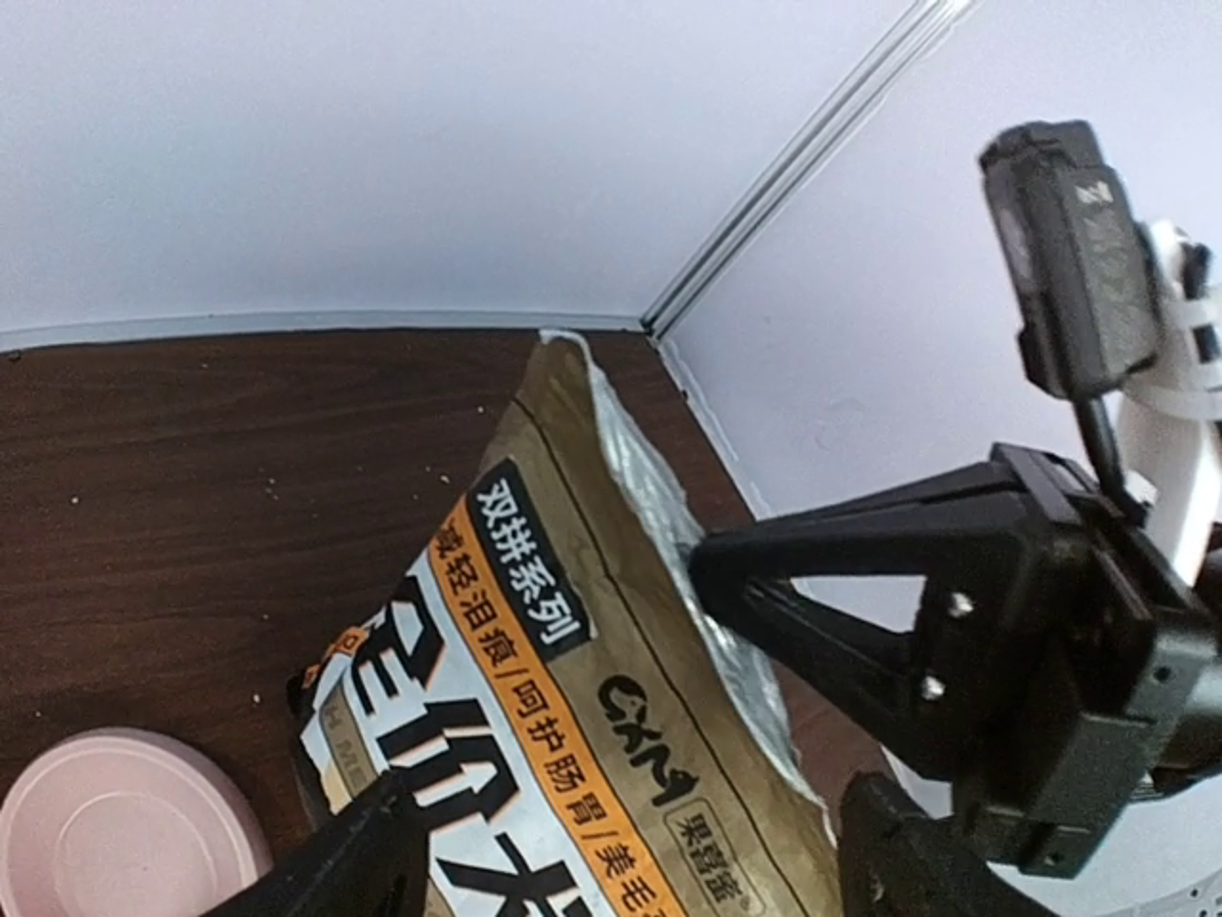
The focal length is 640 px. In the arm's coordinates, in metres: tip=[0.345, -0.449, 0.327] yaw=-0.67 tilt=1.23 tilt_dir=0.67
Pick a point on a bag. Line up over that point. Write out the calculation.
Bag: at (596, 772)
Going straight down, the gripper lands at: (337, 881)
Gap right in the picture ≈ 0.028 m
Gap up in the picture ≈ 0.026 m
Picture right, in the arm's axes = (cos(yaw), sin(yaw)) = (cos(-0.67), sin(-0.67)) = (0.784, -0.621)
Picture up, in the arm's axes = (-sin(yaw), cos(yaw)) = (0.621, 0.784)
Move = gap right × picture right + gap up × picture up = 0.028 × (0.784, -0.621) + 0.026 × (0.621, 0.784) = (0.038, 0.003) m
Goal = tip + move = (0.345, -0.449) + (0.038, 0.003) = (0.383, -0.446) m
Distance to move = √(0.038² + 0.003²) = 0.038 m
Lined up before moving (within 0.02 m)? 0.038 ≥ 0.02, so no
